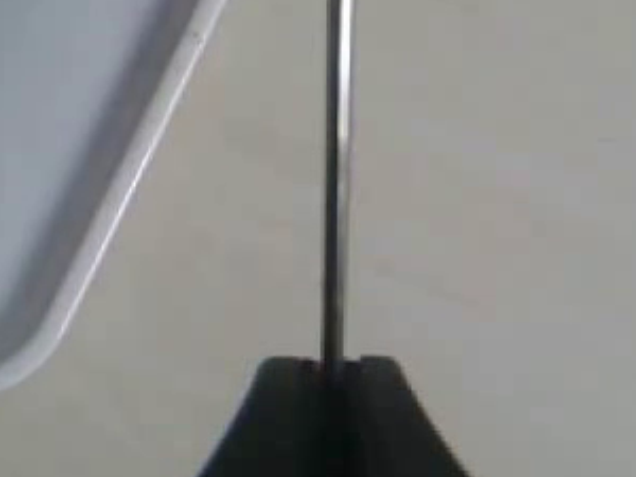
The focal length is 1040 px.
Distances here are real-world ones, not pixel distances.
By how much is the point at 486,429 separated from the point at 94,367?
106 millimetres

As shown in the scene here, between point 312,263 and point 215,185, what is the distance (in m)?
0.034

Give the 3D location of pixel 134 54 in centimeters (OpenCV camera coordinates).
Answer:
(-5.1, -5.2, 28.9)

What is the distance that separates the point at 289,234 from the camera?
0.937 ft

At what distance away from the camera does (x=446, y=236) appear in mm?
283

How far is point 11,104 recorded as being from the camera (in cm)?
29.0

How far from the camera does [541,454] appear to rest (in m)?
0.280

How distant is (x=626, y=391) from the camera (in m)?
0.280

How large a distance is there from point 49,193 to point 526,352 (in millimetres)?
136

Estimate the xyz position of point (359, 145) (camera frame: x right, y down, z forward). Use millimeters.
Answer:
(11, -26, 285)

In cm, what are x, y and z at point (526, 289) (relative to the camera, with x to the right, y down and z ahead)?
(5.6, 1.3, 28.2)

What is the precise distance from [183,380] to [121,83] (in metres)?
0.083

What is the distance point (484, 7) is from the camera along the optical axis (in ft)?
0.936

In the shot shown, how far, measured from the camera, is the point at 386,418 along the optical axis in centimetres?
10.1

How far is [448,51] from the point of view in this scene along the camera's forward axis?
28.5 centimetres

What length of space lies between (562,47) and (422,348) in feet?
0.297

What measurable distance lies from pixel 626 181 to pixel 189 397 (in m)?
0.131

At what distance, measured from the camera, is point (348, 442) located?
10.0 centimetres
